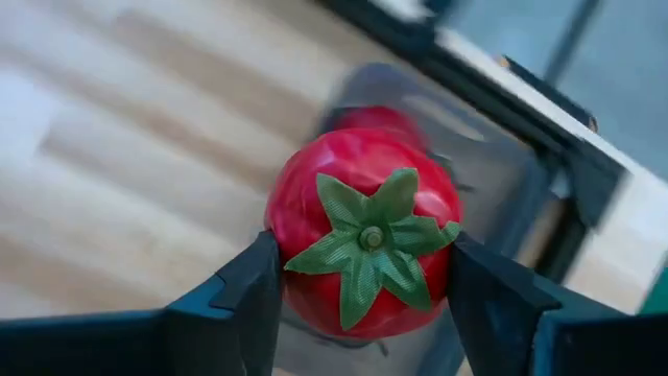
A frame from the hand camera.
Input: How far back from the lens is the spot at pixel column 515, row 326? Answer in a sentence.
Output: The distance between the lens and the spot at pixel column 515, row 326 is 2.7 in.
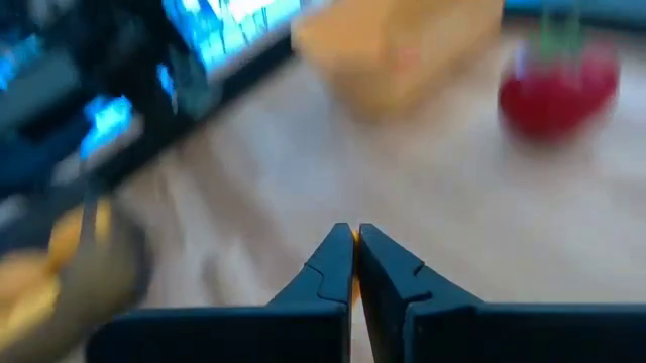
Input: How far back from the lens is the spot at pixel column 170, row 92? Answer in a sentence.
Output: The distance between the lens and the spot at pixel column 170, row 92 is 16.6 in.
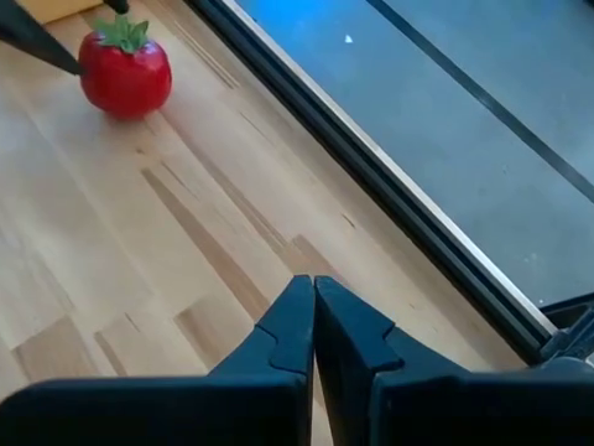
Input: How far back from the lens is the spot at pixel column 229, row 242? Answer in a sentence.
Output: The distance between the lens and the spot at pixel column 229, row 242 is 11.9 in.
